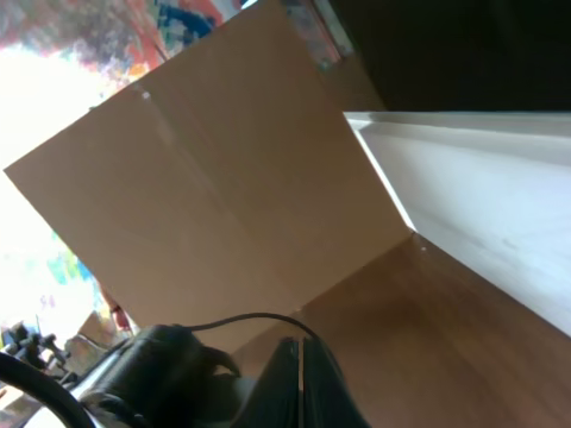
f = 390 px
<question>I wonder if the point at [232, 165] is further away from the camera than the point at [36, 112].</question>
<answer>nope</answer>
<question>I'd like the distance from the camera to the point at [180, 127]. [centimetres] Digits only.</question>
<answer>99</answer>
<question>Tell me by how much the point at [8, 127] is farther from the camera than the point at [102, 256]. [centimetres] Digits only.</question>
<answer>123</answer>
